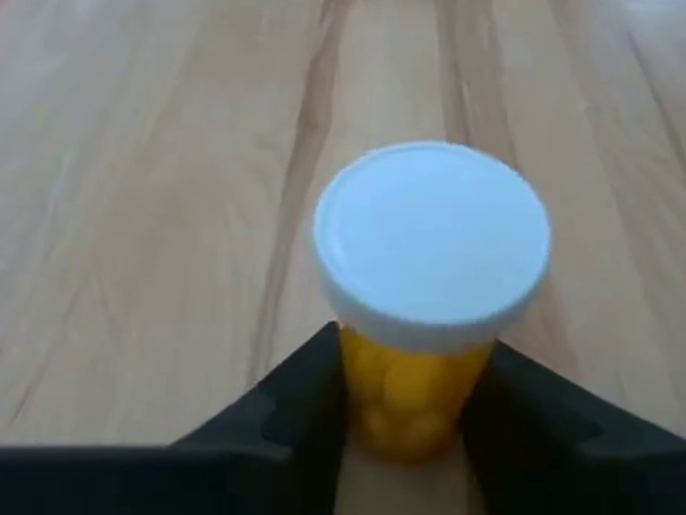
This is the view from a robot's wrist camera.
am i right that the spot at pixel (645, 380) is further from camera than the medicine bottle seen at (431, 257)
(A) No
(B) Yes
B
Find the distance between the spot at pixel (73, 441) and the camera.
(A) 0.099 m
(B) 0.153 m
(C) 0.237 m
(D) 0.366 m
A
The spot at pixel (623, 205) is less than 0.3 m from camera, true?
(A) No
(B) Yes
B
